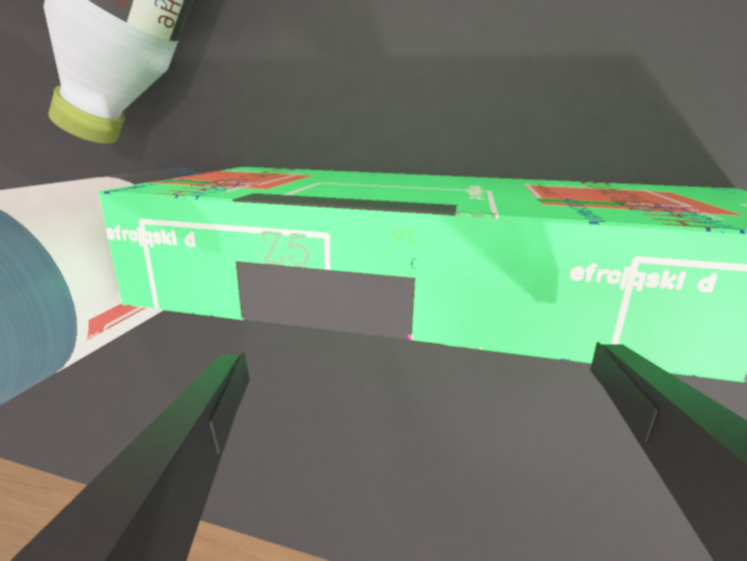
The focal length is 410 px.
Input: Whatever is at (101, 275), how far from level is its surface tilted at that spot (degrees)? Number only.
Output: 90
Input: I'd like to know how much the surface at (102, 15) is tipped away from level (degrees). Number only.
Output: 29
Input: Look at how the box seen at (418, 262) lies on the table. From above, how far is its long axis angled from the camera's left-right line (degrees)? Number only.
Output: 1
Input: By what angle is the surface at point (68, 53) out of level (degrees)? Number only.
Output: 22
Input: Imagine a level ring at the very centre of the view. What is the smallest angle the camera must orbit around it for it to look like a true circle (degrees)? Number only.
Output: 24
